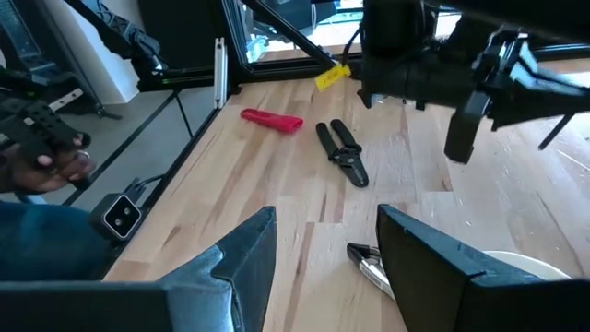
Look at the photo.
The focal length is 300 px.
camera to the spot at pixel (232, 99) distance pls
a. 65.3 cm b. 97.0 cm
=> a. 65.3 cm
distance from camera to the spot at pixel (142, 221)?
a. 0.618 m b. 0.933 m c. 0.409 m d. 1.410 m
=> c. 0.409 m
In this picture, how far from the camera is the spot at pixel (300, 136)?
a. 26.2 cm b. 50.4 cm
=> b. 50.4 cm
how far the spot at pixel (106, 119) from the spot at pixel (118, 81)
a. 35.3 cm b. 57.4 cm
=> a. 35.3 cm
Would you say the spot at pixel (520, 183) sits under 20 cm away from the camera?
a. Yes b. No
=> b. No
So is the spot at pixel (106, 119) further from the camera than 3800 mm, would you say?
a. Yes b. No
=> b. No
